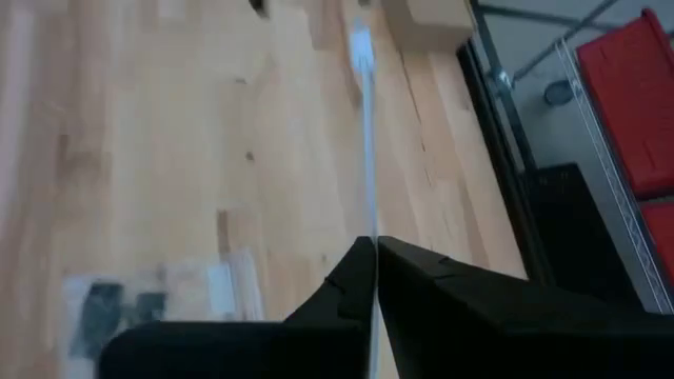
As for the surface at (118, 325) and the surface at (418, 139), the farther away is the surface at (418, 139).
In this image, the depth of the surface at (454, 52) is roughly 20.1 inches.
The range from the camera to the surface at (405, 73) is 18.6 inches.
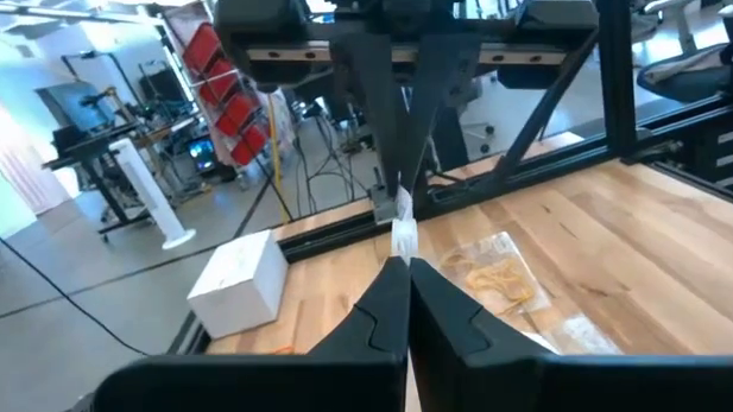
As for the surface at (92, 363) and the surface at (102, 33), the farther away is the surface at (102, 33).
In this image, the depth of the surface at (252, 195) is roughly 146.5 inches.
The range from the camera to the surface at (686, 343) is 12.9 inches.
